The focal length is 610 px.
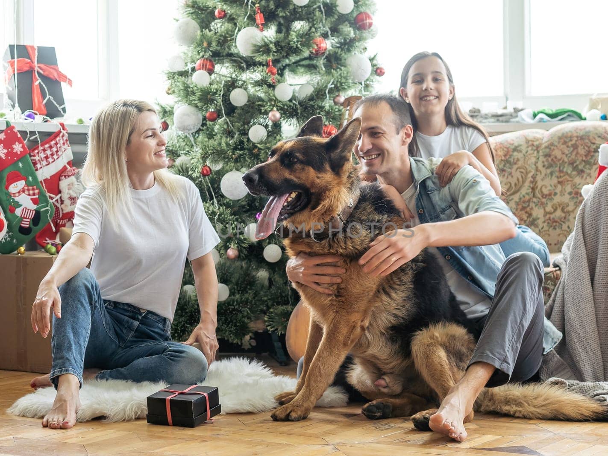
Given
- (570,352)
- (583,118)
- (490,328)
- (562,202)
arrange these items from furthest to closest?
(583,118) → (562,202) → (570,352) → (490,328)

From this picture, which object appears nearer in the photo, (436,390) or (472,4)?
(436,390)

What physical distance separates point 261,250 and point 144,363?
1.24 meters

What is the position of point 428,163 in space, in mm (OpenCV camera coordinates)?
(493, -253, 2390)

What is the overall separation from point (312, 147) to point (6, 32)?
2958 mm

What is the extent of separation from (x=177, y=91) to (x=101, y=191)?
1200 mm

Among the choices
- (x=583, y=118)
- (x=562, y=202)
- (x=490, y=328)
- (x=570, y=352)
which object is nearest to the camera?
(x=490, y=328)

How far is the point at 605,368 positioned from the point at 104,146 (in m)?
2.16

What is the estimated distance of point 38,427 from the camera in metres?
1.98

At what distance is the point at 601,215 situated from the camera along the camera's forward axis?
2.42 m

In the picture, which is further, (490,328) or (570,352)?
(570,352)

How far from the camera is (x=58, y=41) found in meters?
4.32

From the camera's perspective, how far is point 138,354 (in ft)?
7.83

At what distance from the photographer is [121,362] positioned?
7.84 feet

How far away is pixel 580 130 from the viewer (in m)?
3.37

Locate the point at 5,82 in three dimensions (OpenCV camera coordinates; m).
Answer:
(-1.79, -0.87, 3.68)

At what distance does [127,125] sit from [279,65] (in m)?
1.19

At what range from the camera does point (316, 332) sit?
2173 millimetres

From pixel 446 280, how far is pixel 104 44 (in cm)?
348

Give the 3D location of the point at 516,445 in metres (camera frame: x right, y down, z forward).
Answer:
(0.60, 0.62, 1.71)

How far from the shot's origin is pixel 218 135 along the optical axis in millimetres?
3376

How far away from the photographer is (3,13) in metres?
3.96
